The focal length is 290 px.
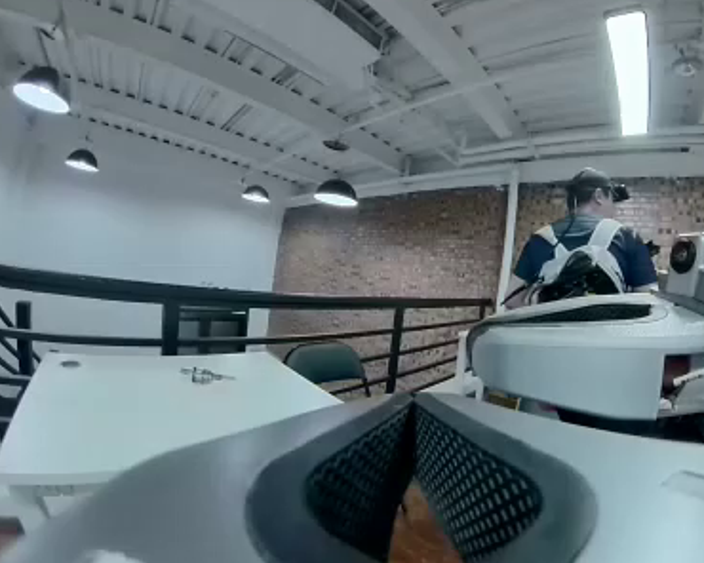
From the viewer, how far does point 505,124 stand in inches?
88.30

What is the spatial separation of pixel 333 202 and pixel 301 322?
346.4 centimetres

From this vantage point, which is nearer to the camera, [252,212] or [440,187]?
[440,187]

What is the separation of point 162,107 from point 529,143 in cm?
486.4

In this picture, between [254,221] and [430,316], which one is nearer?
[430,316]

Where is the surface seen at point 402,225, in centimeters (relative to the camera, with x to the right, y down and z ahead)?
(74.2, -84.4, 421.9)

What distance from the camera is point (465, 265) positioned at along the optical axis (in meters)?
3.358

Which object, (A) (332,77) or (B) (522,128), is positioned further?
(B) (522,128)

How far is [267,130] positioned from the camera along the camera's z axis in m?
4.074

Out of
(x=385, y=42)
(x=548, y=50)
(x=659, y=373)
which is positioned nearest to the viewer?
(x=659, y=373)

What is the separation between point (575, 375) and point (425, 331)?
3.795 metres

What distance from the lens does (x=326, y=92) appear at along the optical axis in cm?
281.6

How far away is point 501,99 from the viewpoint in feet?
7.121

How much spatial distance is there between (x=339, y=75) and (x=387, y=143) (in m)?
2.017

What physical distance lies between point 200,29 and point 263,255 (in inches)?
203.88

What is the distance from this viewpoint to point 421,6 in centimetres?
132.9

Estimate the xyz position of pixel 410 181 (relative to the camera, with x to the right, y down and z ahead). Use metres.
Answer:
(0.826, -1.477, 4.021)

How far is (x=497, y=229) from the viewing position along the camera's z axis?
3.039 m

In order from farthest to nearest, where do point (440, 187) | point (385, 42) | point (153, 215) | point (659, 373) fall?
point (153, 215)
point (440, 187)
point (385, 42)
point (659, 373)

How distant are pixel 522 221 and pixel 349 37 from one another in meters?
2.512

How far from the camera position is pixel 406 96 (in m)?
2.390

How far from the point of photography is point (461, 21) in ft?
4.818

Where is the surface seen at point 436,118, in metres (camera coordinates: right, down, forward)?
(0.877, -1.791, 2.764)
